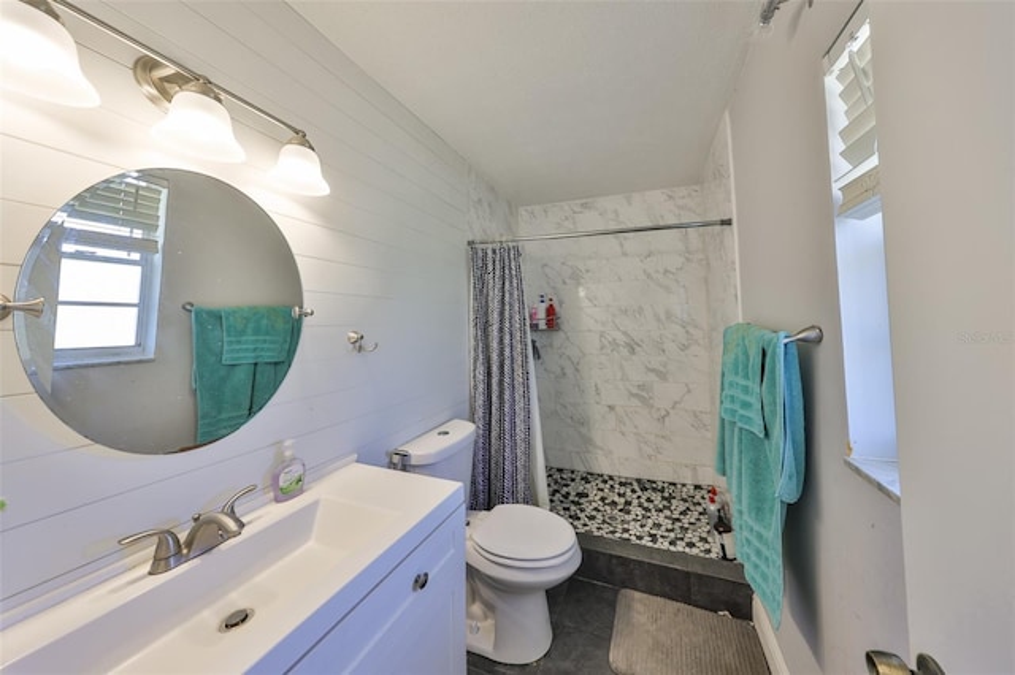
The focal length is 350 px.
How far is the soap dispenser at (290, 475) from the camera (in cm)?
104.4
